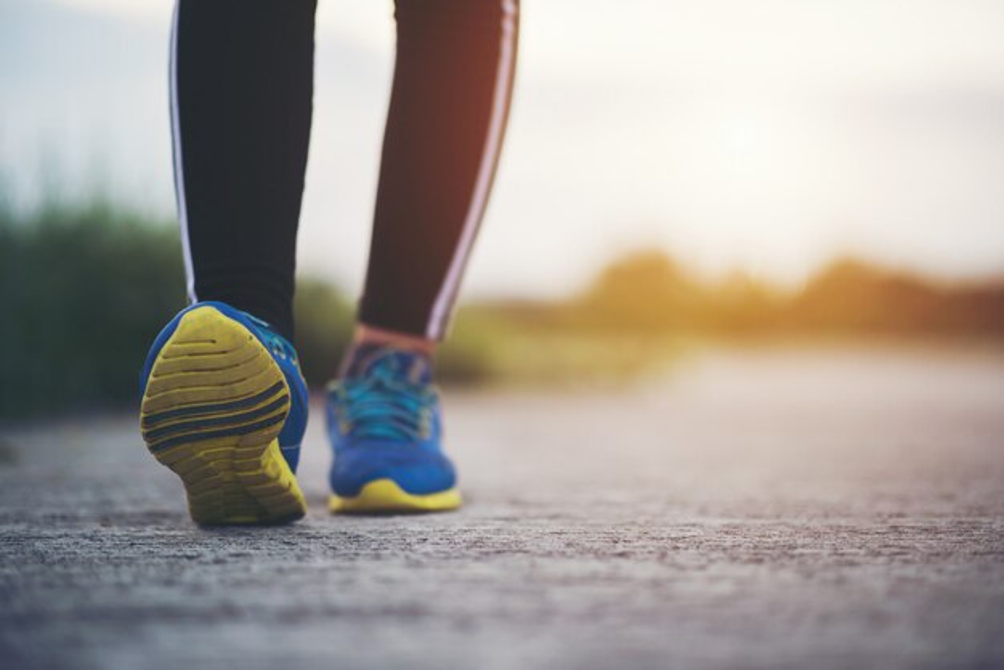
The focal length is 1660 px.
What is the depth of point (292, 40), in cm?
126.1
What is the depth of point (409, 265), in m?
1.42
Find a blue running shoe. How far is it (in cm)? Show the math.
Position in the image: (226, 415)
Edges: (196, 303), (257, 523)
Apparent span = sqrt((257 - 196)^2 + (523 - 303)^2) = 228 px
True span: about 16.0 cm
Depth = focal length * true span / apparent span = 1660 * 16.0 / 228 = 116.5 cm
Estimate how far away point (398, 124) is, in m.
1.42
